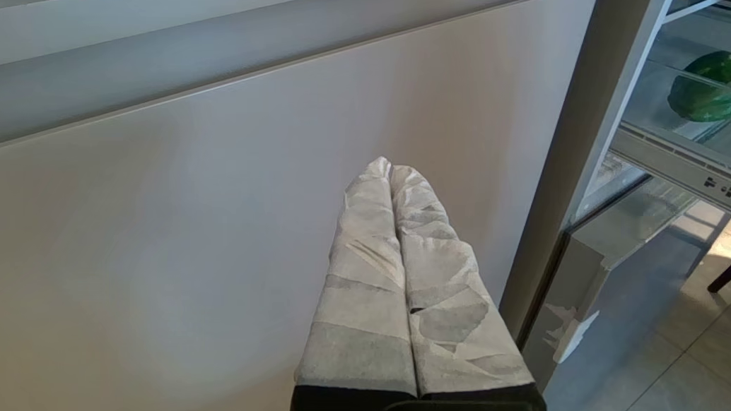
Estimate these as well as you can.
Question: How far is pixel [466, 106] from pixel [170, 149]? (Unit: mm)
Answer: ~219 millimeters

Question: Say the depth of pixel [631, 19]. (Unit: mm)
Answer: The depth is 401 millimeters.

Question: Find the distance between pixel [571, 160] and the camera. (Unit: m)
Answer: It's roughly 0.504 meters from the lens.

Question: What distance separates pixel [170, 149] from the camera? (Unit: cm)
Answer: I'd estimate 22.5 centimeters.

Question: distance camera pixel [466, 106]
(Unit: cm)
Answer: Close to 35.2 centimeters.

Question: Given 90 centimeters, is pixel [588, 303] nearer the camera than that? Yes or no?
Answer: yes

